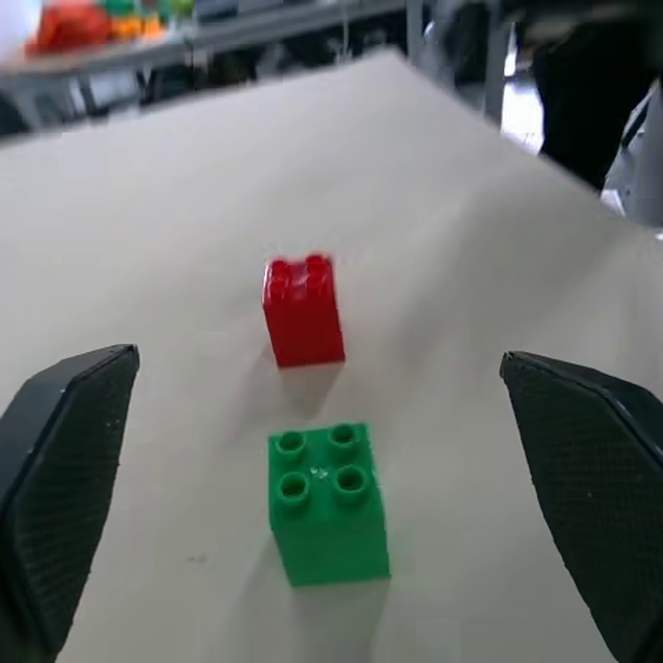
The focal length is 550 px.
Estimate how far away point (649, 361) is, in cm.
21.1
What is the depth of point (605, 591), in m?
0.073
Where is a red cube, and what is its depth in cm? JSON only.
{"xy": [300, 307], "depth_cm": 23.1}
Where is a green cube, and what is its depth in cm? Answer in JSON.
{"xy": [325, 496], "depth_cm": 15.0}
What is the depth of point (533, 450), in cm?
9.4
